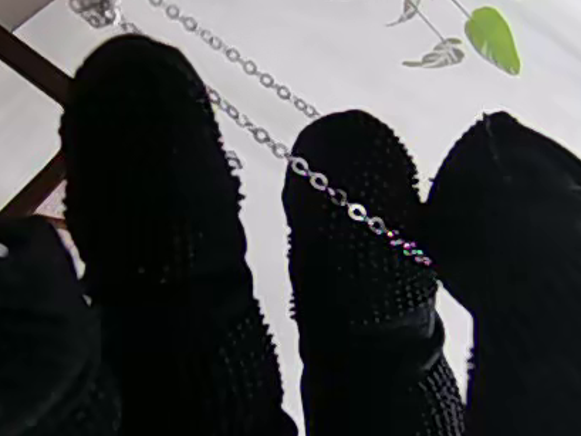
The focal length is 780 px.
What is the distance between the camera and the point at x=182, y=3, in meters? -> 0.773
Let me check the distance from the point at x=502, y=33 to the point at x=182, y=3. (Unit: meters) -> 0.400
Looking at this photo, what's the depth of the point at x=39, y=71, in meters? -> 0.373
